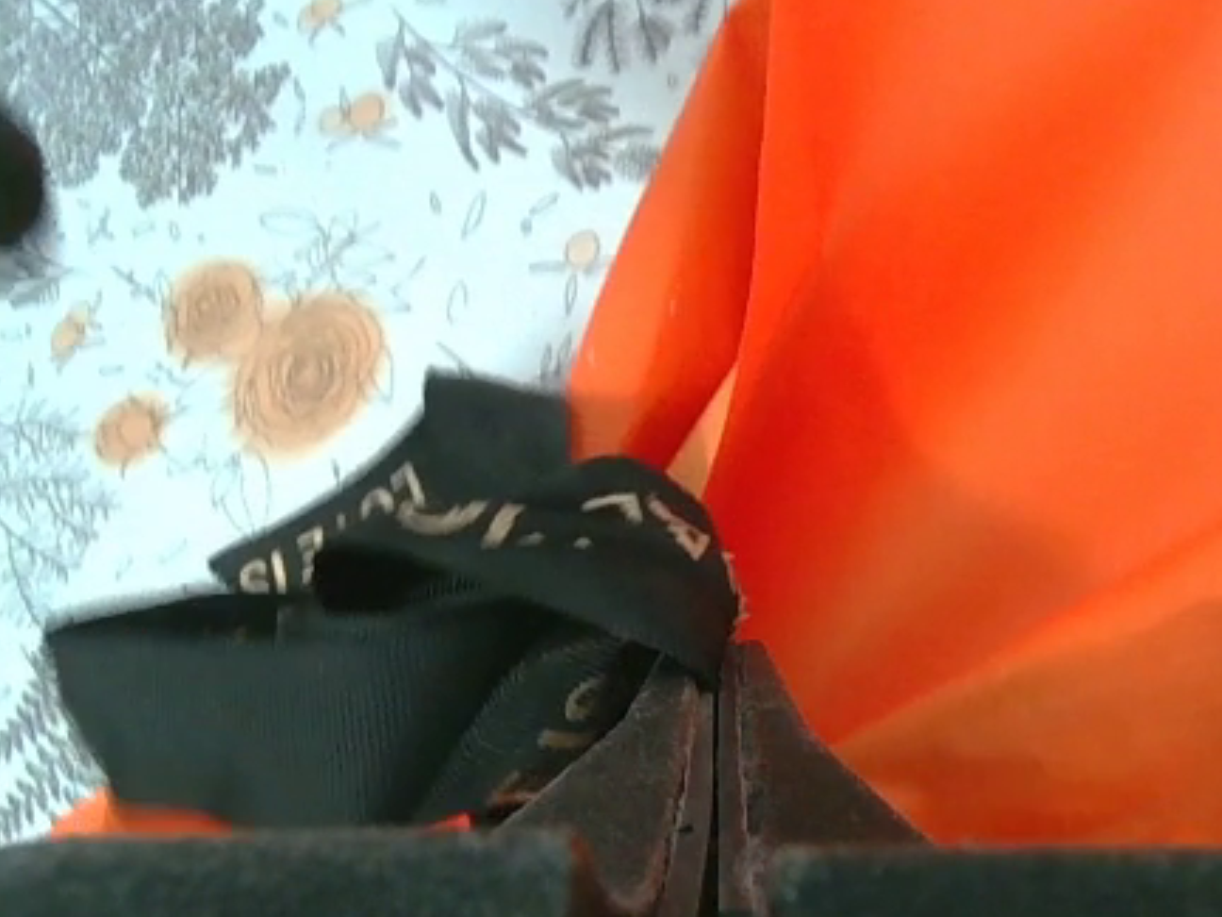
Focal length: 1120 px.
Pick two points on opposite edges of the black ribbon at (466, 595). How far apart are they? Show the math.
Physical span ~ 8.4 cm
Edges: (129, 802), (663, 476)
Span in pixels = sqrt((663 - 129)**2 + (802 - 476)**2) = 626 px
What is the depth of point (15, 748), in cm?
27.0
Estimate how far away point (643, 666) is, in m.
0.130
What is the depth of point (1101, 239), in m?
0.193
